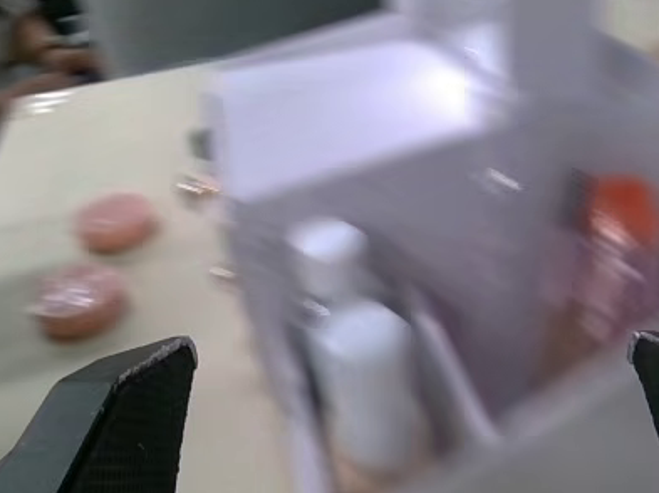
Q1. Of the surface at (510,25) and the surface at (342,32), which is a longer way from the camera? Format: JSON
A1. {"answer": "surface at (342,32)"}

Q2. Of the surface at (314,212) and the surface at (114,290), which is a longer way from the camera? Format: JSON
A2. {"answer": "surface at (114,290)"}

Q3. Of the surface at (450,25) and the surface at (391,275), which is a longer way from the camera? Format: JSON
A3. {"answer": "surface at (450,25)"}

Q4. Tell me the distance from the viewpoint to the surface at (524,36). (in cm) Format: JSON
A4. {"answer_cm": 22.6}

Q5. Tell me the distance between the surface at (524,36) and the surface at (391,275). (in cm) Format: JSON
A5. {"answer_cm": 9.9}

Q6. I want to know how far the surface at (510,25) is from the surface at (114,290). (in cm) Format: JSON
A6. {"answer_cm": 27.7}

